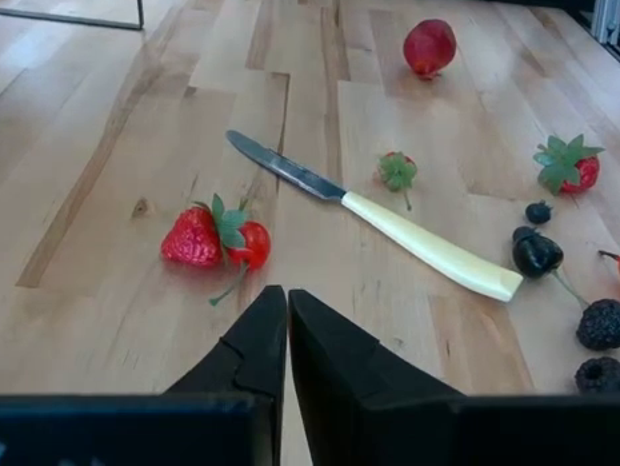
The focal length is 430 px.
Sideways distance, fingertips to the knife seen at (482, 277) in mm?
right 117
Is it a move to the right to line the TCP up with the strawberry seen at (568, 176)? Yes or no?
yes
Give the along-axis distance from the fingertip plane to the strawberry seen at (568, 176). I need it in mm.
196
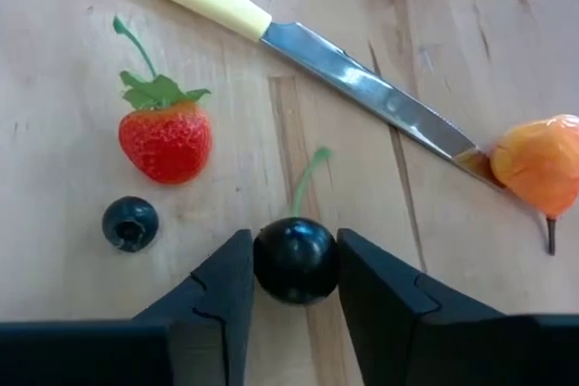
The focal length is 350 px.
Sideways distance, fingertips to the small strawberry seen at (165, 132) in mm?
left 38
